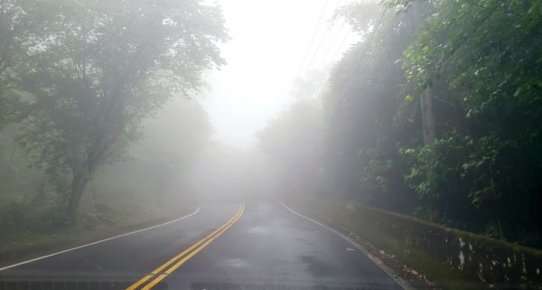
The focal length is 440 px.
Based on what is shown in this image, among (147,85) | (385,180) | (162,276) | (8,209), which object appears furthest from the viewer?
(147,85)

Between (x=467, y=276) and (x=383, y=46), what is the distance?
10.5 m

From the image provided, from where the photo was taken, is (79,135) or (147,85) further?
(147,85)

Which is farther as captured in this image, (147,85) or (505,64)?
(147,85)

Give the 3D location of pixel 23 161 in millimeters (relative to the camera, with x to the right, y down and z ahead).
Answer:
(-16375, 1074, 29000)

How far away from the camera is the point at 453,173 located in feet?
35.3

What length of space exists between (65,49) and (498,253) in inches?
725

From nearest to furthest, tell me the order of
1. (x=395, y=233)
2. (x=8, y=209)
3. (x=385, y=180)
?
1. (x=395, y=233)
2. (x=385, y=180)
3. (x=8, y=209)

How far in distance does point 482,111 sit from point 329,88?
15.4 meters

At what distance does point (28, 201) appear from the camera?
23312 mm

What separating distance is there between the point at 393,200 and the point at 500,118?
929 centimetres

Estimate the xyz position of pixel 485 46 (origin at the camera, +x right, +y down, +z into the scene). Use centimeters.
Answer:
(344, -158, 704)

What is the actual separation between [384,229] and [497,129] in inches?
201

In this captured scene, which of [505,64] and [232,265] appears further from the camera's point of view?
[232,265]

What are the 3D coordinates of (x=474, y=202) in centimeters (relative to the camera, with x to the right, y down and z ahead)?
(465, 132, 1002)

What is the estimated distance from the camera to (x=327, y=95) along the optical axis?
80.7ft

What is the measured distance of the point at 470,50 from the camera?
7.45 m

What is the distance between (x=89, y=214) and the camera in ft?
74.3

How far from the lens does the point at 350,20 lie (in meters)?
23.4

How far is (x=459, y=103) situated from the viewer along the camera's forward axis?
452 inches

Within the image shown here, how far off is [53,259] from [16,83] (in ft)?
36.8

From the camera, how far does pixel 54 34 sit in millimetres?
18453

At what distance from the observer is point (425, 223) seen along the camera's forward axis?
10086 millimetres
